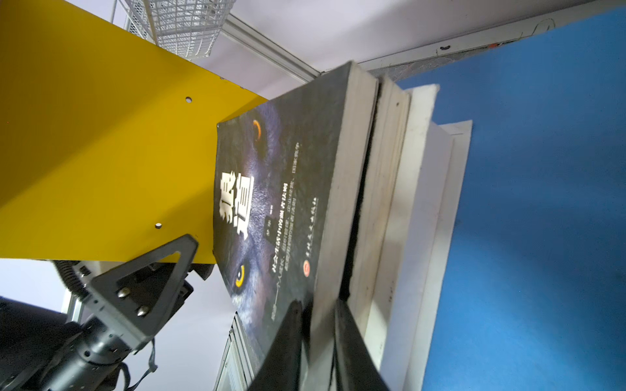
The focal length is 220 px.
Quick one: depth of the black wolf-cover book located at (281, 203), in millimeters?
121 millimeters
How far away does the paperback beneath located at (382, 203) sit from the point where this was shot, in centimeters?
9.8 centimeters
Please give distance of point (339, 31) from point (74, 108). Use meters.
0.385 meters
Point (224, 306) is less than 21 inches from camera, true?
No
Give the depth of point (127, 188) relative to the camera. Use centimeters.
21.2 centimeters
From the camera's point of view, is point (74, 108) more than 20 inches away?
No
